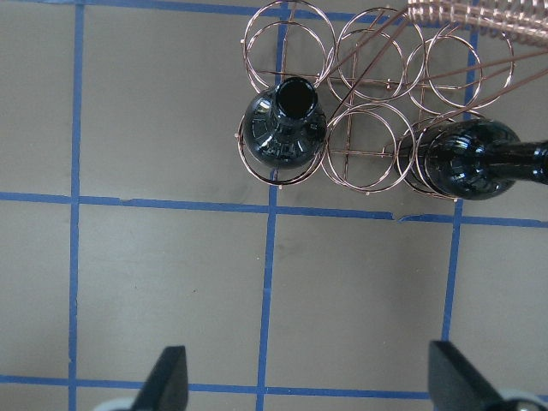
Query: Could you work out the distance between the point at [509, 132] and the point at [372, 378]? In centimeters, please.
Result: about 35.7 centimeters
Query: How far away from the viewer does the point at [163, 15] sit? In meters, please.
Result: about 0.473 meters
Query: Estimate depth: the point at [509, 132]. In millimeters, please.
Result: about 326 millimeters
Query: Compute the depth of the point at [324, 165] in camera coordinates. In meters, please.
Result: about 0.467 meters
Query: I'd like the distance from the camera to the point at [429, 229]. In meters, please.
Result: about 0.507 meters
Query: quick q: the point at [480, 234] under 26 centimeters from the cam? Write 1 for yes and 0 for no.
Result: 0
